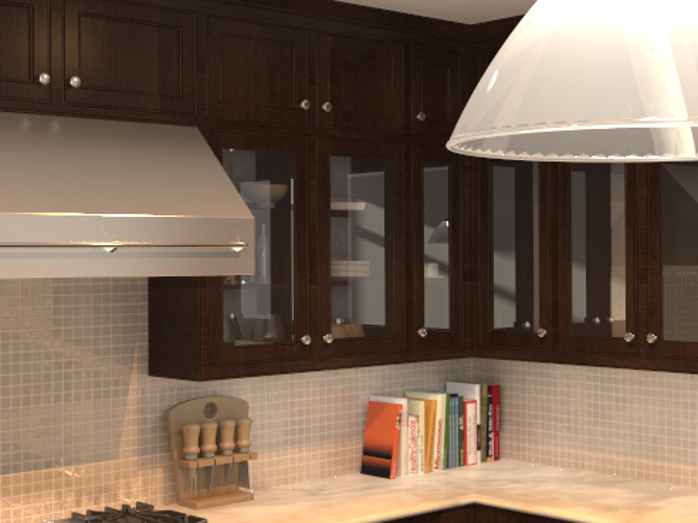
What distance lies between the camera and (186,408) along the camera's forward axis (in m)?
4.18

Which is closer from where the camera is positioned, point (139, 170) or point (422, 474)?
point (139, 170)

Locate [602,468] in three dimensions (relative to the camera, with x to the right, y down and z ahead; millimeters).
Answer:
(941, 770, 4600)

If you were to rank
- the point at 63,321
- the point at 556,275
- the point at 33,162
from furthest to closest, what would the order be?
the point at 556,275, the point at 63,321, the point at 33,162

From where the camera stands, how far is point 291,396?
4.53 m

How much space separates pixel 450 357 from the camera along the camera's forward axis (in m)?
4.63

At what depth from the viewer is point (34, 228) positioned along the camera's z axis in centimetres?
327

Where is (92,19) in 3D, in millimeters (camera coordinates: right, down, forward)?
(-739, -705, 3712)

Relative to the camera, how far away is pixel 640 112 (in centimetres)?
81

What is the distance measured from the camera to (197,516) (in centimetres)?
400

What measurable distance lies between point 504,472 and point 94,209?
2.01 meters

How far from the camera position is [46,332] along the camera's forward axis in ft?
12.9

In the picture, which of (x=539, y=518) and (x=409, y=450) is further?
(x=409, y=450)

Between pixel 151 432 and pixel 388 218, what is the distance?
1.09 metres

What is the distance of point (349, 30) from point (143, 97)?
854mm

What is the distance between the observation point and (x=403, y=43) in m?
4.47

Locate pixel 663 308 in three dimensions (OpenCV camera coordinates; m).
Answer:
(1.03, 0.15, 4.03)

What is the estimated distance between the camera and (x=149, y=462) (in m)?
4.17

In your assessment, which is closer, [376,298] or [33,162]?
[33,162]

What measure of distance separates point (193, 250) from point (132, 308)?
0.64 metres

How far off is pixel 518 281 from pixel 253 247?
1220mm

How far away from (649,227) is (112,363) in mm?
1792

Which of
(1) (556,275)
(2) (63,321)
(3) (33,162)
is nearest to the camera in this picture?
(3) (33,162)
